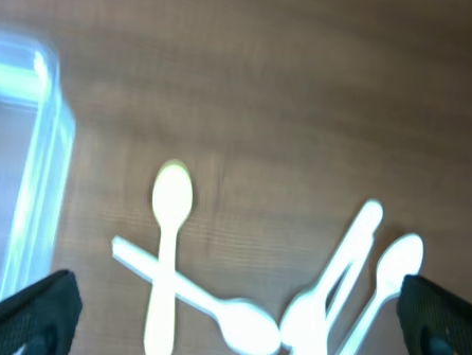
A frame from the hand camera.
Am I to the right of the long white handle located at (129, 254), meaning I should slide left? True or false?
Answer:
True
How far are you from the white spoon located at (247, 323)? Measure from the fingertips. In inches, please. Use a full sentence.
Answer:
Measured from the fingertips, the white spoon located at (247, 323) is 9.0 inches away.
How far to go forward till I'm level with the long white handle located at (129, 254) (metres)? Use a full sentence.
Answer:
Moving straight along its axis, the tool tip reaches the level of the long white handle located at (129, 254) after 0.158 metres.
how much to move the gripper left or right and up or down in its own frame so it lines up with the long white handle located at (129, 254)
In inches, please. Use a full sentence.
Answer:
In the gripper frame, pointing the fingers straight at the long white handle located at (129, 254) calls for a shift of 3.6 inches to the left and 4.7 inches down.
